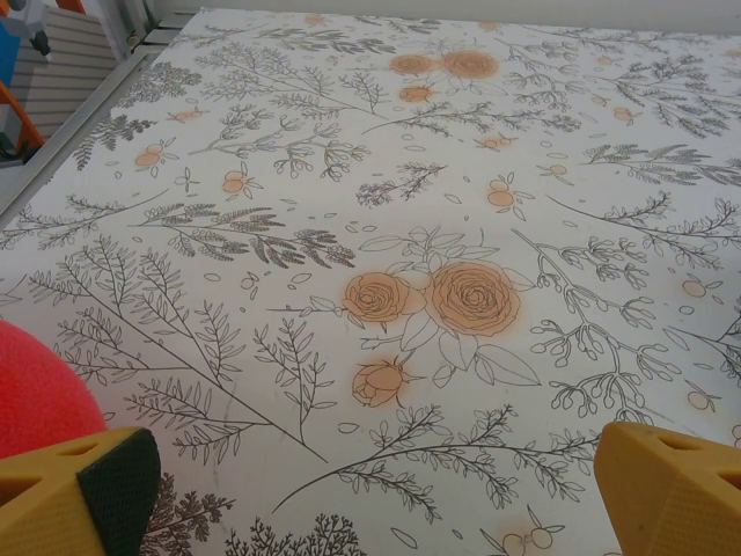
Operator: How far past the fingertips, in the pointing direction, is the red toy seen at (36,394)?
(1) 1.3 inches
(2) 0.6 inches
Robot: (2)
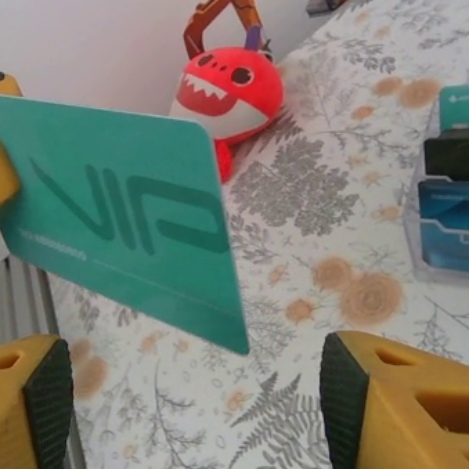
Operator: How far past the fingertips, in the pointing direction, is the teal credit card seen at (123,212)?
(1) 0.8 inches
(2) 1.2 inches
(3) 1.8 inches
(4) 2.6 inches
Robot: (2)
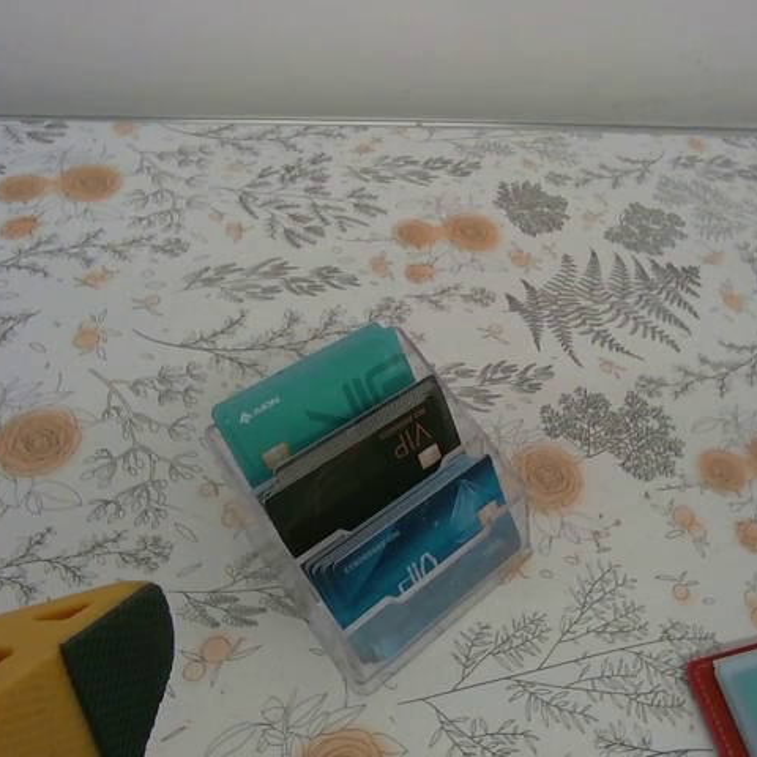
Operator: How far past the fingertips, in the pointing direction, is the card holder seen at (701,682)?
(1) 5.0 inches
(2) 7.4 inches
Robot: (1)
